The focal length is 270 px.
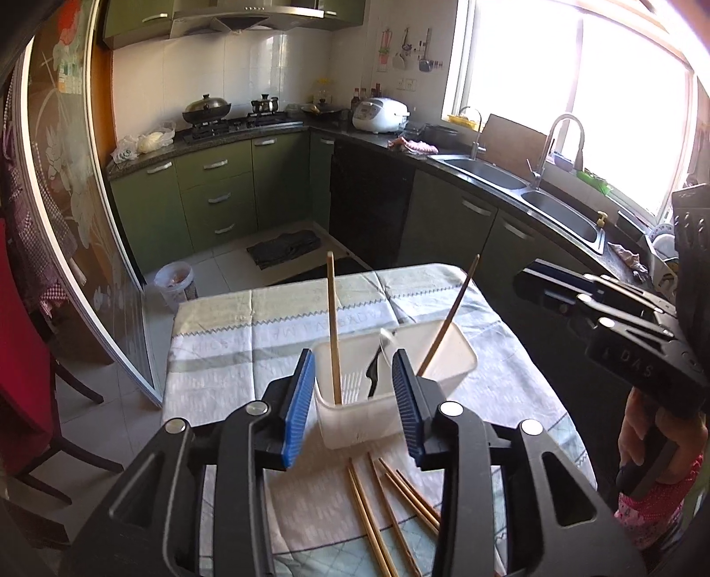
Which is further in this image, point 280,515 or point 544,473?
point 280,515

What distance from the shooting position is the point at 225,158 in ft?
4.321

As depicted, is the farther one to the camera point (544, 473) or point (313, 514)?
point (313, 514)

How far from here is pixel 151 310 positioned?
4.201 ft

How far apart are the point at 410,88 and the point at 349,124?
49.1 centimetres

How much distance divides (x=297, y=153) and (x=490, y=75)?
1322 millimetres

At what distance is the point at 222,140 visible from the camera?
4.038 feet

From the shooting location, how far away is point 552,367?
81.1cm

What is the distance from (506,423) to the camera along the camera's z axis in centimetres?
32.5

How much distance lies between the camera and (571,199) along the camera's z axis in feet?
3.129

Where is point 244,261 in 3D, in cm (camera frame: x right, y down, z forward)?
(-70.7, -19.1, 168.0)

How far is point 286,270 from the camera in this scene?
164.3cm

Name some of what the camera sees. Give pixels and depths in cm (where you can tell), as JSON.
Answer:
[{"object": "sink counter", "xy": [524, 187]}, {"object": "table", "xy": [249, 329], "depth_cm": 42.2}, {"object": "pale chopstick", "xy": [334, 329]}, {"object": "darker chopstick", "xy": [448, 320], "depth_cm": 25.5}, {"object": "spoon", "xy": [385, 344], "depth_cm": 24.1}, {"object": "white plastic utensil bin", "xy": [368, 422], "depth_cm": 23.1}]

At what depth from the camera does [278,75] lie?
1.547 meters

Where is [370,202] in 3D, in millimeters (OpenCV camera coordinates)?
(91, -459, 1371)

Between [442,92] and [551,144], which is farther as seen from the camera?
[442,92]

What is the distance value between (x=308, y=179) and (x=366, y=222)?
618mm

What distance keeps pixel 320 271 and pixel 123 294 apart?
44.67 inches
